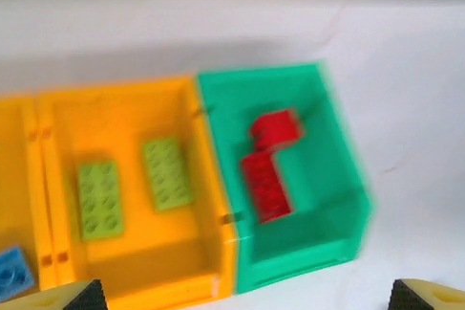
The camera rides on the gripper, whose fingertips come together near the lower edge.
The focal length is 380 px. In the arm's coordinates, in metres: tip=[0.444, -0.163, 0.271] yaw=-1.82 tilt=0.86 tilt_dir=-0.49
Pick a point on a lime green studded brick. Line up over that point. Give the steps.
Lime green studded brick: pixel (165, 166)
Spot straight below the gripper: (171, 306)
Gap right in the image ≈ -0.012 m
Gap up in the image ≈ 0.117 m
Image right, in the arm's axes = (cos(yaw), sin(yaw)) = (cos(-1.82), sin(-1.82)) = (-0.247, -0.969)
Image up, in the arm's axes = (-sin(yaw), cos(yaw)) = (0.969, -0.247)
Move = gap right × image right + gap up × image up = -0.012 × (-0.247, -0.969) + 0.117 × (0.969, -0.247) = (0.116, -0.017) m
New position = tip + move = (0.444, -0.163) + (0.116, -0.017) = (0.560, -0.180) m
Length of the move = √(0.116² + (-0.017)²) = 0.117 m
Already lined up (within 0.02 m)? 0.117 ≥ 0.02, so no
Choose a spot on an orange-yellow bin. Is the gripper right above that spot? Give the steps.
Orange-yellow bin: pixel (169, 262)
Spot straight below the gripper: (171, 306)
Gap right in the image ≈ -0.002 m
Gap up in the image ≈ 0.037 m
Image right, in the arm's axes = (cos(yaw), sin(yaw)) = (cos(-1.82), sin(-1.82)) = (-0.247, -0.969)
Image up, in the arm's axes = (-sin(yaw), cos(yaw)) = (0.969, -0.247)
Move = gap right × image right + gap up × image up = -0.002 × (-0.247, -0.969) + 0.037 × (0.969, -0.247) = (0.036, -0.007) m
New position = tip + move = (0.444, -0.163) + (0.036, -0.007) = (0.480, -0.170) m
Length of the move = √(0.036² + (-0.007)²) = 0.037 m
Lined up (within 0.02 m)? 0.037 ≥ 0.02, so no
